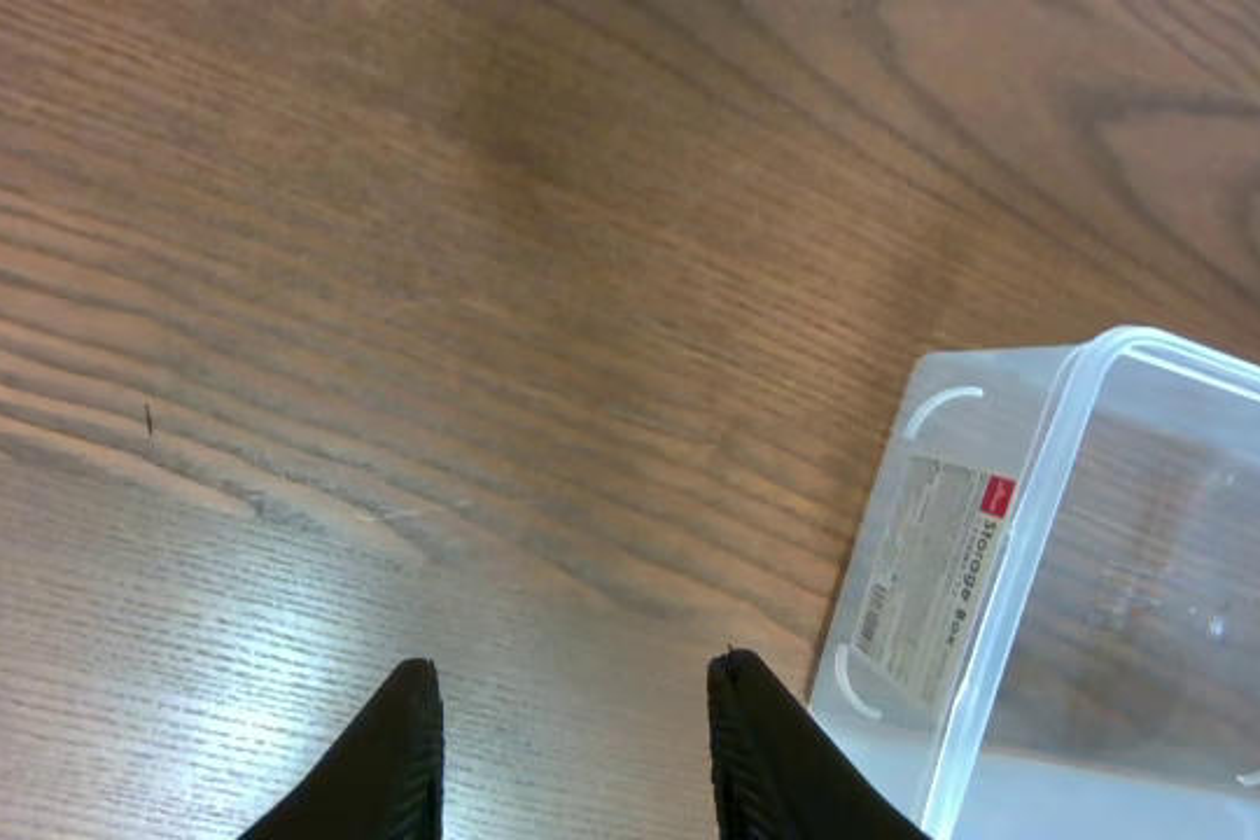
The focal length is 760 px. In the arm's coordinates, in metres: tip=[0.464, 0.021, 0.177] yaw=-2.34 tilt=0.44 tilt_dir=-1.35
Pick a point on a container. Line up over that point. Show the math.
Container: at (1088, 673)
Where the gripper would land: (480, 468)
Gap right in the picture ≈ 0.278 m
Gap up in the picture ≈ -0.102 m
Picture right, in the arm's axes = (cos(yaw), sin(yaw)) = (cos(-2.34), sin(-2.34)) = (-0.696, -0.718)
Picture up, in the arm's axes = (-sin(yaw), cos(yaw)) = (0.718, -0.696)
Move = gap right × picture right + gap up × picture up = 0.278 × (-0.696, -0.718) + (-0.102) × (0.718, -0.696) = (-0.267, -0.129) m
Target = tip + move = (0.464, 0.021) + (-0.267, -0.129) = (0.197, -0.108) m
Length of the move = √((-0.267)² + (-0.129)²) = 0.297 m
Already lined up (within 0.02 m)? 0.297 ≥ 0.02, so no
